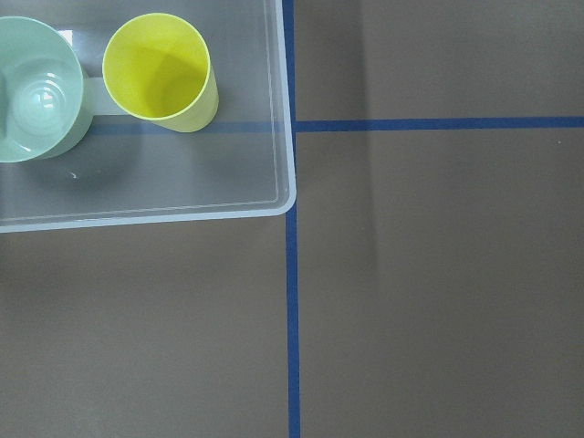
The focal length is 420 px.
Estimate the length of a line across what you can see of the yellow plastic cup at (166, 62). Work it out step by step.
Real size ≈ 8.3 cm
Edge pixels: (147, 120), (182, 19)
Apparent size = √((182 - 147)² + (120 - 19)²) = 107 px
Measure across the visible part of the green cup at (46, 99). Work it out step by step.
Real size ≈ 10.7 cm
Edge pixels: (46, 25), (46, 157)
Apparent size = 157 - 25 = 132 px
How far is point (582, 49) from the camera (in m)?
0.380
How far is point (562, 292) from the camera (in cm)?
37.4
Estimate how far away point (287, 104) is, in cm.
28.3
